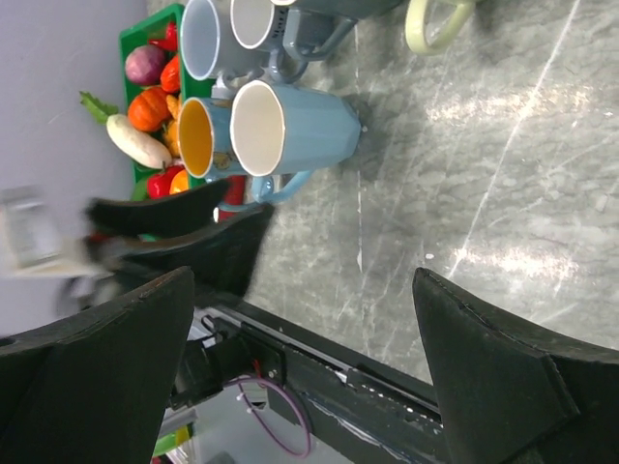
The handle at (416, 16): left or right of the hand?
Right.
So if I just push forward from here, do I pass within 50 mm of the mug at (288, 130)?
No.
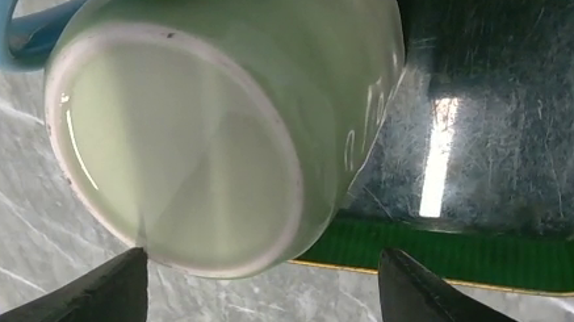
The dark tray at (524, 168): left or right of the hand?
Right.
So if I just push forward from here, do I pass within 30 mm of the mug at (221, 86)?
No.
